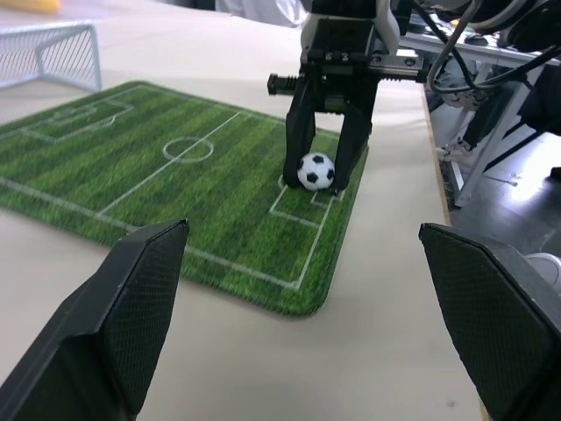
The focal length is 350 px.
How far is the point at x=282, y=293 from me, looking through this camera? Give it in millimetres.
150 millimetres
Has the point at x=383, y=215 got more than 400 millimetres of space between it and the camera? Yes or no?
No
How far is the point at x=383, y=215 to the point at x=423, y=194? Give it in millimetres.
50 millimetres
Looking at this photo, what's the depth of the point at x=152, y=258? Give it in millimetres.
76 millimetres
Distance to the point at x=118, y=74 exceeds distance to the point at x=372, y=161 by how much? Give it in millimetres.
83 millimetres
